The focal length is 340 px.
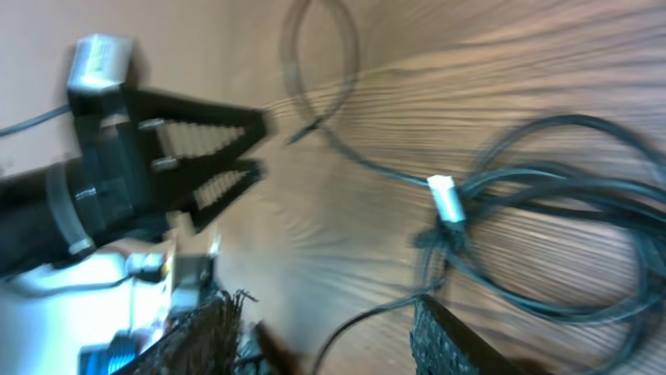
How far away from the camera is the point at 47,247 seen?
18.2 cm

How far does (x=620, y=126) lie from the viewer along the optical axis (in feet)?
0.485

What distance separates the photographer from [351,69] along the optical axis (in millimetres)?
352

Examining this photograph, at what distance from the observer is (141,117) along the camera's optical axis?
0.529ft

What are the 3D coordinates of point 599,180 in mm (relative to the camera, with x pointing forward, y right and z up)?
(154, 124, 2)

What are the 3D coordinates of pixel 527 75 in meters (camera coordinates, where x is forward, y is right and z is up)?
(0.187, 0.110, 0.061)

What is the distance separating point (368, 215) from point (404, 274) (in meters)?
0.067

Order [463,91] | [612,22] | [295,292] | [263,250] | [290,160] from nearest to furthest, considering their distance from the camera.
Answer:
[612,22] → [463,91] → [295,292] → [290,160] → [263,250]

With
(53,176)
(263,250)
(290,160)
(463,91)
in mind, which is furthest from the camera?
(263,250)

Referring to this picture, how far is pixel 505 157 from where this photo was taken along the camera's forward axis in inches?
7.70

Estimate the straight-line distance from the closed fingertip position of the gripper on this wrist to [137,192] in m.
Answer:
0.110

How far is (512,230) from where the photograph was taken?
0.189 meters

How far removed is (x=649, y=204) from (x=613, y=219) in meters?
0.014

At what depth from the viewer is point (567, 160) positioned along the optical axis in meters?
0.166

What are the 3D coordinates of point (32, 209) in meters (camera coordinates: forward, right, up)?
(0.176, -0.157, -0.013)

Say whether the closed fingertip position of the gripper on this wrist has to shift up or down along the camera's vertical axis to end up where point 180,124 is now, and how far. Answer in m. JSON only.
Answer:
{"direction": "up", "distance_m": 0.067}

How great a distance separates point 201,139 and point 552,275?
19.4 centimetres

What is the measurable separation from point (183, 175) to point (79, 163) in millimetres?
73

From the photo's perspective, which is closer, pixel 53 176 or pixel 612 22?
pixel 612 22

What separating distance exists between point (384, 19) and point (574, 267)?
0.249m

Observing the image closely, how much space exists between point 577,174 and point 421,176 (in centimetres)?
10.5

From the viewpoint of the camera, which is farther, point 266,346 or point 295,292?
point 266,346

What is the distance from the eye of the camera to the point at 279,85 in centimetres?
54.7

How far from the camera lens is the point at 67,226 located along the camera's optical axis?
0.181m

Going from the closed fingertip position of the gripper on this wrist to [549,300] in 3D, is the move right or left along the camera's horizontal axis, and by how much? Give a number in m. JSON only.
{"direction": "right", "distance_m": 0.112}

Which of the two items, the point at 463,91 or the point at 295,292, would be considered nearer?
the point at 463,91

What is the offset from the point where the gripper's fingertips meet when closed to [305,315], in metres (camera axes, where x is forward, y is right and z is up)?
(0.317, -0.030, -0.123)
